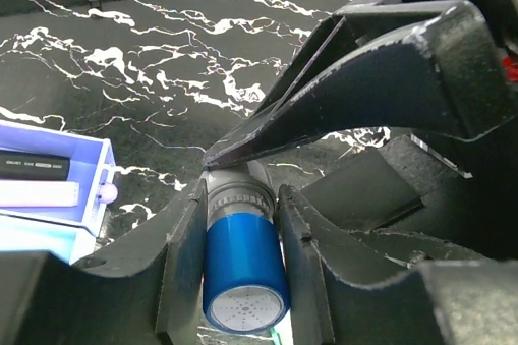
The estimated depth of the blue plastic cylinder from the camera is 119 millimeters.
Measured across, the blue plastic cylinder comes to 26 millimeters.
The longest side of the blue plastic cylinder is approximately 38 millimeters.
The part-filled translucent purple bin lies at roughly 319 millimeters from the camera.
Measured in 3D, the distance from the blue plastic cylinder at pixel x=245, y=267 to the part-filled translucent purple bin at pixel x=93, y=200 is 237 millimeters.
